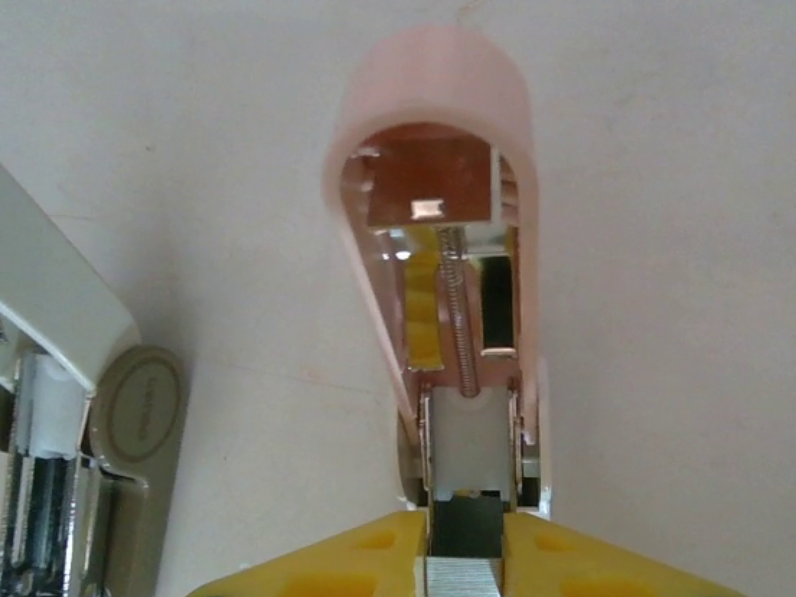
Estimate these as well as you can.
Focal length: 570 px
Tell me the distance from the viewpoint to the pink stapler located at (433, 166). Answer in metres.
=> I'd say 0.059 m.
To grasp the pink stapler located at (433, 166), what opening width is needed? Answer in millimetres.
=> Maybe 21 mm.
